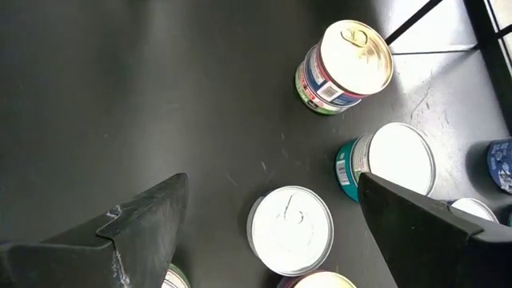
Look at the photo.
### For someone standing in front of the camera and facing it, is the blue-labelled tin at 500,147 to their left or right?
left

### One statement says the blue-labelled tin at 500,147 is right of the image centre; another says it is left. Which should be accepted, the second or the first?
the first

